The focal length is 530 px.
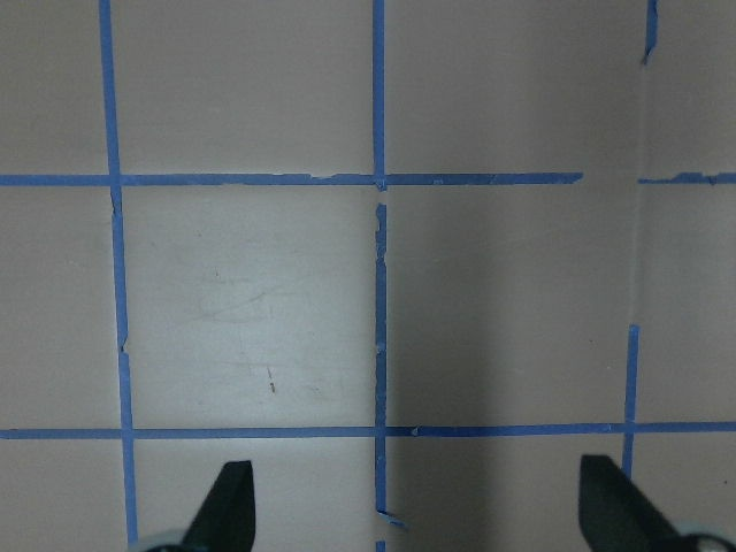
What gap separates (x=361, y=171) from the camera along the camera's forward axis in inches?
19.08

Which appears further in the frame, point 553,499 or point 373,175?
point 553,499

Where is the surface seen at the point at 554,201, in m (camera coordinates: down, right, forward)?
(-0.068, 0.168, 0.491)

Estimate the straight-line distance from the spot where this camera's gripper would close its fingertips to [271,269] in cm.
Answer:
35.5

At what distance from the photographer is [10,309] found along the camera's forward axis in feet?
1.62

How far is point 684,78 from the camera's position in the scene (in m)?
0.48

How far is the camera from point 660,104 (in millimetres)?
482

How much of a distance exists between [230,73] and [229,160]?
0.08 metres

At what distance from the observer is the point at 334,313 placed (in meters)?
0.50

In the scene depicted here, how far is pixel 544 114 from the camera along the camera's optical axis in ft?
1.58

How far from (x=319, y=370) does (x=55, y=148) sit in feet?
1.02

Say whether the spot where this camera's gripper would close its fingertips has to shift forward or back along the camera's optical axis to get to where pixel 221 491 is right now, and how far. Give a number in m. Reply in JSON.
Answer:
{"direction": "back", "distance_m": 0.033}

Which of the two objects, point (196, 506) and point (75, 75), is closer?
point (75, 75)

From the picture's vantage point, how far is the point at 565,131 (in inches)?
19.05

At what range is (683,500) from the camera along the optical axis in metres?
0.53

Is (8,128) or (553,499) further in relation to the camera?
(553,499)

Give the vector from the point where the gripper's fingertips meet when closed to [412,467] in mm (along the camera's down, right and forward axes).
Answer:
(129, 26, 358)

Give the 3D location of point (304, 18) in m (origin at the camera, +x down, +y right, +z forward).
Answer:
(-0.226, -0.061, 0.468)

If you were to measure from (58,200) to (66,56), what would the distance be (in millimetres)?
127

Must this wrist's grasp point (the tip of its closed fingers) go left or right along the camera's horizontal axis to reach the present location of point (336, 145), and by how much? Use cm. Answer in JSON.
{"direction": "left", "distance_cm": 4.5}

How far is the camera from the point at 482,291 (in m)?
0.50

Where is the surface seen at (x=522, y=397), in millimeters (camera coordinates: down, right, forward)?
(118, 144, 512)

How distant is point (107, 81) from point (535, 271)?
0.42 metres

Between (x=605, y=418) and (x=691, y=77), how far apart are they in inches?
12.85

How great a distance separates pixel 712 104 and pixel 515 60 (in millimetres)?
186
